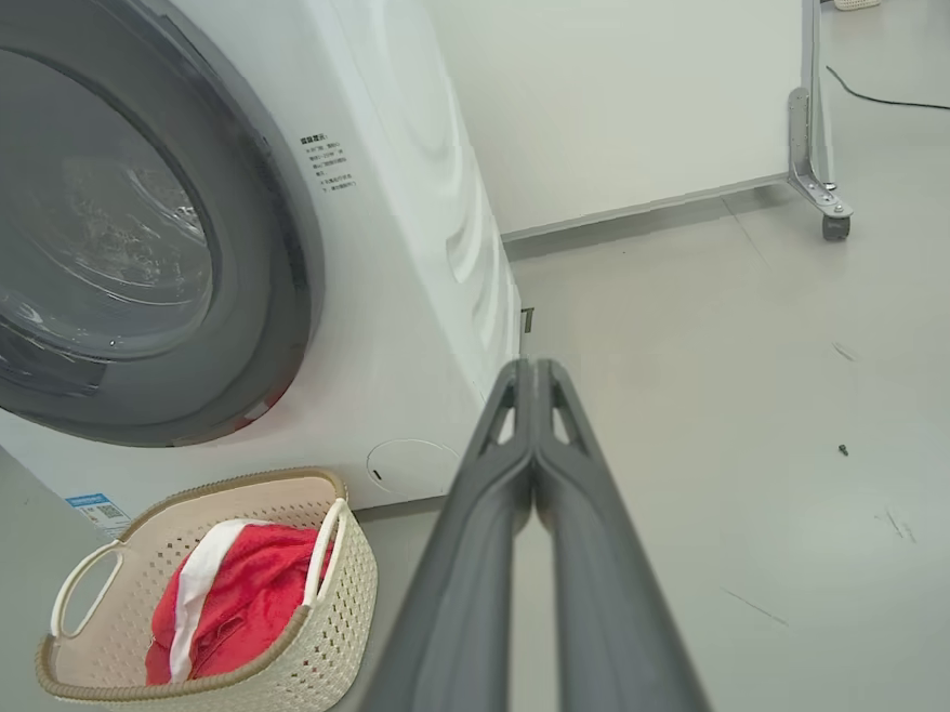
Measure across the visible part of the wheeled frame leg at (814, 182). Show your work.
Physical size ≈ 23.7 cm
Edges: (788, 109), (836, 241)
Apparent size = √((836 - 788)² + (241 - 109)²) = 140 px
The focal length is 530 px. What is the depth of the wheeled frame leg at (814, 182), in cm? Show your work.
Depth = focal length · physical size / apparent size = 530 · 23.7 / 140 = 89.7 cm
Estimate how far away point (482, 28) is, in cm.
84.3
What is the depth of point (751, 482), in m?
0.559
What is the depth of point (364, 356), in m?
0.518
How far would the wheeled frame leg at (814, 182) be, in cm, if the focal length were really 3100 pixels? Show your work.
Depth = focal length · physical size / apparent size = 3100 · 23.7 / 140 = 524.8 cm
